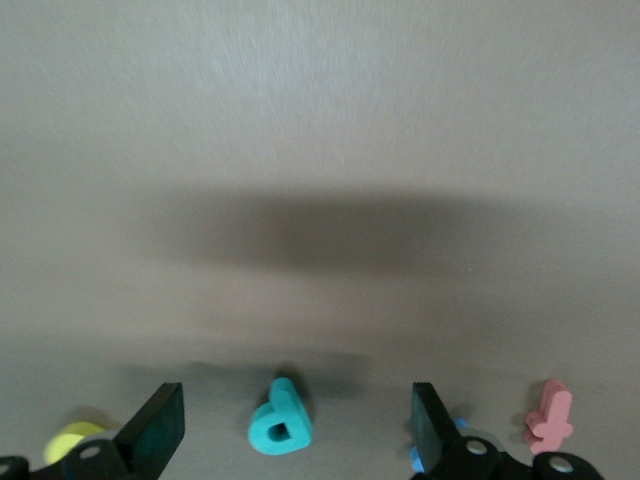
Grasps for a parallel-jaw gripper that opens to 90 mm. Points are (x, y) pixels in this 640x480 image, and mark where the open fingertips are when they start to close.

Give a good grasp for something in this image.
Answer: [[236, 443], [322, 400]]

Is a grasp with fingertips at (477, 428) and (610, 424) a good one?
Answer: Yes

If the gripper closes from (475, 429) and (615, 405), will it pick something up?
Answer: Yes

